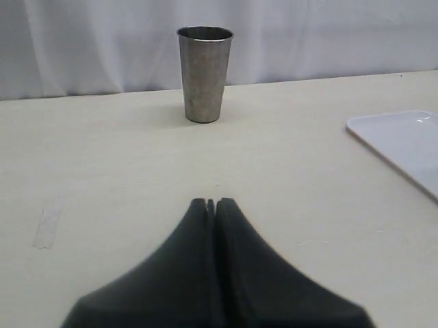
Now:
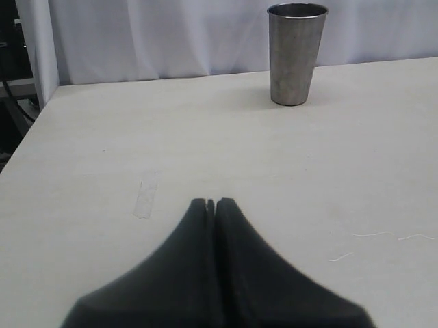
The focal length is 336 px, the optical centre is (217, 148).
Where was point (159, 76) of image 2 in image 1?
[67, 93]
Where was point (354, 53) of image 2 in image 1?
[261, 74]
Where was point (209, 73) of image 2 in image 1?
[122, 90]
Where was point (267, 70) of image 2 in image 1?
[180, 88]
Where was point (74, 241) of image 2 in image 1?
out of view
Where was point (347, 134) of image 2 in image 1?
[255, 150]
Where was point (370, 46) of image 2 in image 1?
[275, 68]
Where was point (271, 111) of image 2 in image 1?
[185, 128]
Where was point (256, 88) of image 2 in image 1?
[170, 106]
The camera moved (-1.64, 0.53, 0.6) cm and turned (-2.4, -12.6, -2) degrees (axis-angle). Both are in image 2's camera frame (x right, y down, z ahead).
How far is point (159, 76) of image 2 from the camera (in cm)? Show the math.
Same point in image 1: (67, 93)
Lens distortion: small
With the camera's turn undone = (67, 93) rotated by (2.4, 12.6, 2) degrees = (150, 79)
Shift in x = 150 - 159 = -9 px, too small to triangulate
Depth by eye ~ 67.0 cm
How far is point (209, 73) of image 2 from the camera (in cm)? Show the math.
Same point in image 1: (122, 90)
Lens distortion: small
With the camera's turn undone = (122, 90) rotated by (2.4, 12.6, 2) degrees = (200, 76)
Shift in x = 200 - 209 = -9 px, too small to triangulate
Depth by eye ~ 68.1 cm
